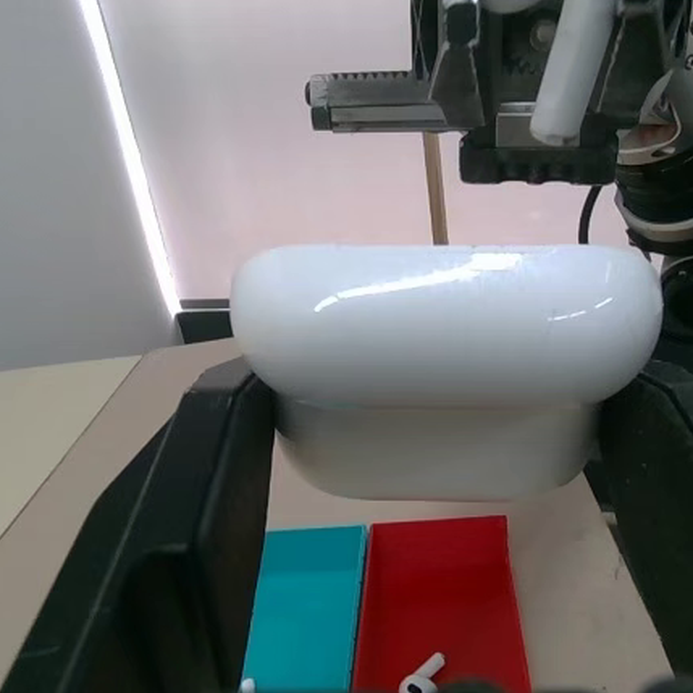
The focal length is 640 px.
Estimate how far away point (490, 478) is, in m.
0.10
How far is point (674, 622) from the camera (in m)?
0.07
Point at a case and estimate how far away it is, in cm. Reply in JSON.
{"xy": [446, 357], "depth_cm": 7.6}
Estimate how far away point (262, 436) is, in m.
0.09
